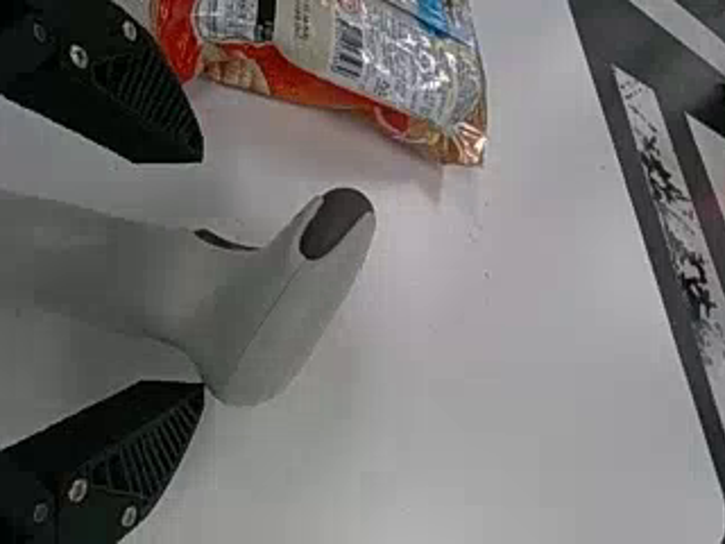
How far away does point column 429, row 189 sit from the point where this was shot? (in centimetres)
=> approx. 32.5 cm
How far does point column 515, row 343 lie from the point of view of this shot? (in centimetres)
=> approx. 31.2 cm
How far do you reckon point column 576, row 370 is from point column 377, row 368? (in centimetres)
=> approx. 16.2 cm
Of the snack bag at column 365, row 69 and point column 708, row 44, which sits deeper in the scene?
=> point column 708, row 44
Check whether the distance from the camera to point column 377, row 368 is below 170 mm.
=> no
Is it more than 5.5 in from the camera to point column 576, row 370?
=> yes
